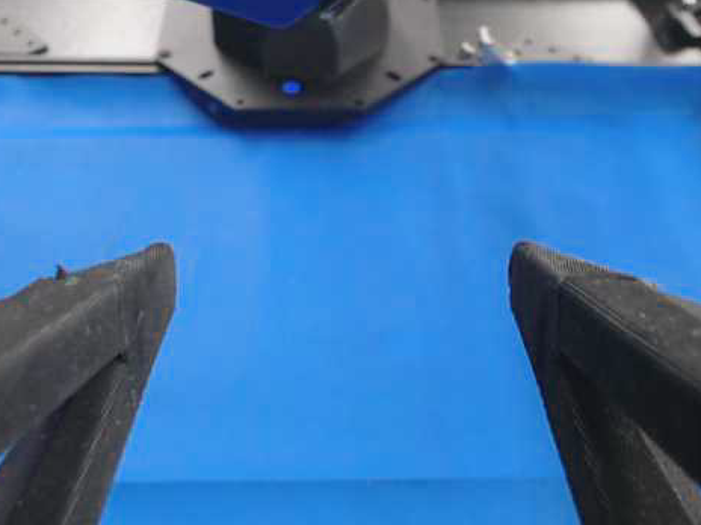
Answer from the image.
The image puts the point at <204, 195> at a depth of 59.6 centimetres.
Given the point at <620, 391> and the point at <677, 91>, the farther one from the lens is the point at <677, 91>.
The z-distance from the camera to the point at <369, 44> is 66.1 centimetres.
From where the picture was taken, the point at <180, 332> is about 52.3 centimetres away.
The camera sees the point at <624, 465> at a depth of 13.1 centimetres.
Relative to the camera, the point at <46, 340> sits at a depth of 11.4 centimetres.
